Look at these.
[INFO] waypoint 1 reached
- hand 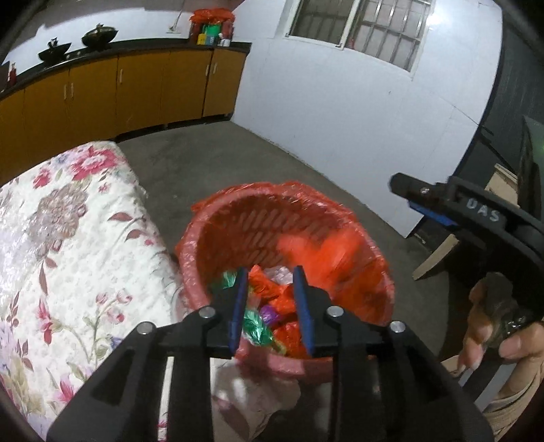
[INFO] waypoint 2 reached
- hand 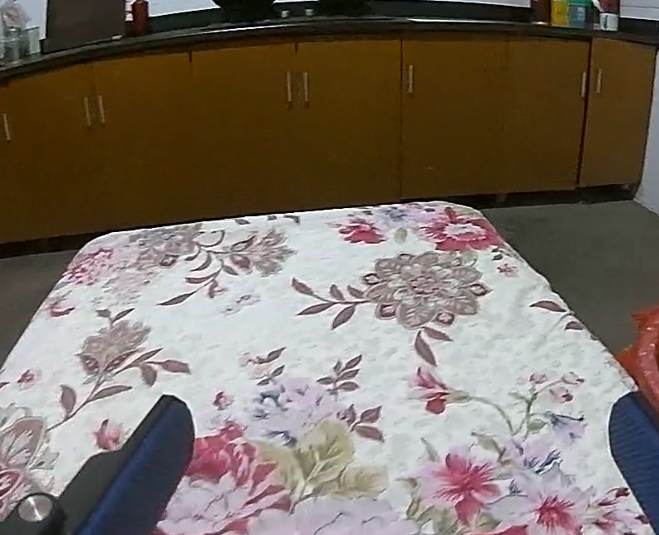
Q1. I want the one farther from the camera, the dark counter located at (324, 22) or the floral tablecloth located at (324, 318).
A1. The dark counter.

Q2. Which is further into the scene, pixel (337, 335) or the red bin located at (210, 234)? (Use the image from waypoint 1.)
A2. The red bin located at (210, 234).

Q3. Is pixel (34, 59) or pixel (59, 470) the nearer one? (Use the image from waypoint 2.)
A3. Pixel (59, 470).

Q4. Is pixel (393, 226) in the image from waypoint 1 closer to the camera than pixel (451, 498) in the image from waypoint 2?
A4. No.

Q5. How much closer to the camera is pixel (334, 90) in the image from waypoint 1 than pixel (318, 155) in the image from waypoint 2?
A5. 64.7 centimetres.

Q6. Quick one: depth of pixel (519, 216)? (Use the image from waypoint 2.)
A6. Roughly 194.7 centimetres.

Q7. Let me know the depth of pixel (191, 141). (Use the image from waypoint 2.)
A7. Roughly 175.4 centimetres.

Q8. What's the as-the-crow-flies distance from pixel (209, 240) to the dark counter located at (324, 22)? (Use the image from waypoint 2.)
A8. Roughly 129.3 centimetres.

